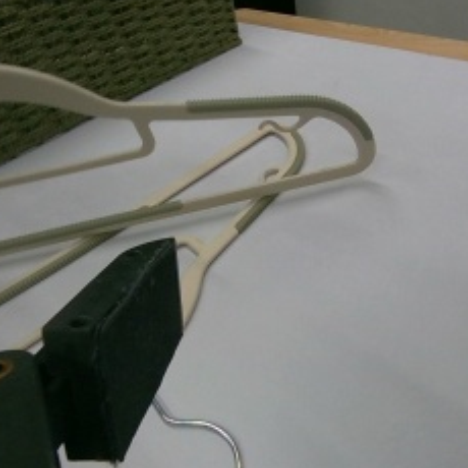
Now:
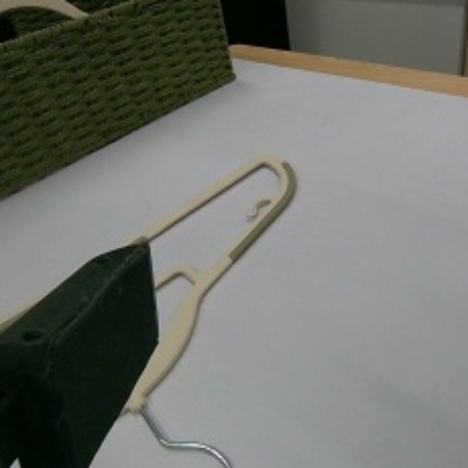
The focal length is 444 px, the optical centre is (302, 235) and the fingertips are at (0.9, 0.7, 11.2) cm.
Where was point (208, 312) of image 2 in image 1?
[212, 284]
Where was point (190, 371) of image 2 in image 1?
[194, 345]
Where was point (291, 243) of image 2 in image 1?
[300, 214]
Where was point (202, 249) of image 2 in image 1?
[207, 219]
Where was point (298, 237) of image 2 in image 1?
[306, 207]
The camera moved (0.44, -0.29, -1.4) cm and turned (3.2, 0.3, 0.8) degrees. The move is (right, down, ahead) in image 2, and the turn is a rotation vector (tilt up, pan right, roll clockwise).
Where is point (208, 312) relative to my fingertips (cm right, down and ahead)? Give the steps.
Match in image 1: (212, 284)
Lens distortion: small
Corrected for the turn = (212, 284) rotated by (-3.2, -0.3, -0.8) degrees = (210, 311)
Disparity in x = 210 - 208 = 2 px, too small to triangulate
Depth ≈ 27.1 cm
Right of the camera = (x - centre x) · depth / focal length = (208 - 302) · 27.1 / 444 = -5.7 cm
Down from the camera = (y - centre y) · depth / focal length = (312 - 235) · 27.1 / 444 = 4.7 cm
Offset = (right, down, depth) - fingertips = (-5.7, 4.7, 27.1) - (0.9, 0.7, 11.2) = (-6.6, 4.0, 15.9) cm
Between the fingers? no
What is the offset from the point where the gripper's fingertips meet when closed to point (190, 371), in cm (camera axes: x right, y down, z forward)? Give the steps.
Match in image 1: (194, 345)
Lens distortion: small
Corrected for the turn = (194, 345) rotated by (-3.2, -0.3, -0.8) degrees = (192, 373)
Disparity in x = 192 - 190 = 2 px, too small to triangulate
Depth ≈ 24.0 cm
Right of the camera = (x - centre x) · depth / focal length = (190 - 302) · 24.0 / 444 = -6.1 cm
Down from the camera = (y - centre y) · depth / focal length = (371 - 235) · 24.0 / 444 = 7.4 cm
Offset = (right, down, depth) - fingertips = (-6.1, 7.4, 24.0) - (0.9, 0.7, 11.2) = (-7.0, 6.7, 12.8) cm
Between the fingers? no
